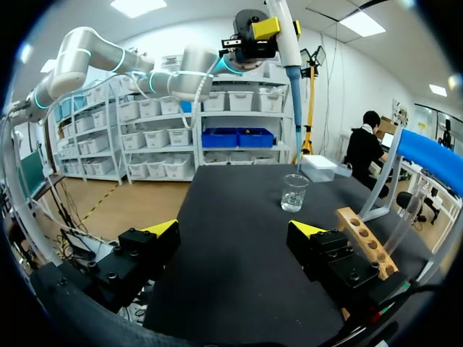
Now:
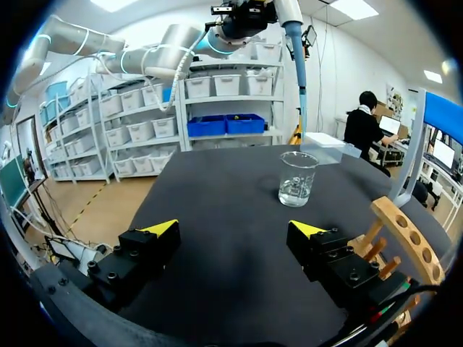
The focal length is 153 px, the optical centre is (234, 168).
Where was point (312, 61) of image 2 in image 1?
[321, 80]
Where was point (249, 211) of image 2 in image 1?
[261, 213]
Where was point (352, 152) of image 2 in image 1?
[344, 173]
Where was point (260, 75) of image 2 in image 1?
[271, 93]
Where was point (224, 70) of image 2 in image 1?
[238, 85]
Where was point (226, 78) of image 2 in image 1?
[239, 94]
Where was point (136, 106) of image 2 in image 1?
[153, 114]
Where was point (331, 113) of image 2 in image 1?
[337, 129]
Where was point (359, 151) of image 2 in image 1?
[351, 171]
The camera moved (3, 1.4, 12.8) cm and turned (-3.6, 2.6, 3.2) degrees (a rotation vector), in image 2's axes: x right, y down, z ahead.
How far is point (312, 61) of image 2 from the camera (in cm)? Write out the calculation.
Same point in image 1: (321, 80)
Lens distortion: too large to triangulate
Depth by eye ≈ 169.3 cm
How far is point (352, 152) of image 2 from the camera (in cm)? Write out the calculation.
Same point in image 1: (344, 173)
Lens distortion: too large to triangulate
Depth by eye ≈ 39.6 cm
